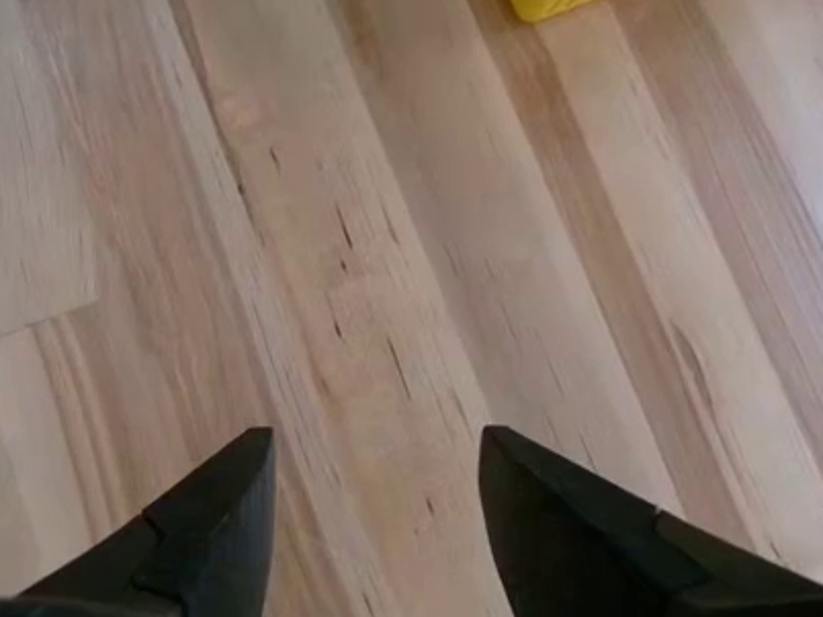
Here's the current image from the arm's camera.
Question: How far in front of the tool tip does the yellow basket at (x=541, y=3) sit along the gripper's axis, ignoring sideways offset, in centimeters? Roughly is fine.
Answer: around 13 centimeters

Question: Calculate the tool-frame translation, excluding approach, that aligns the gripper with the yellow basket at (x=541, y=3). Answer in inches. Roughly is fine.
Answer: right by 2 inches, up by 3 inches

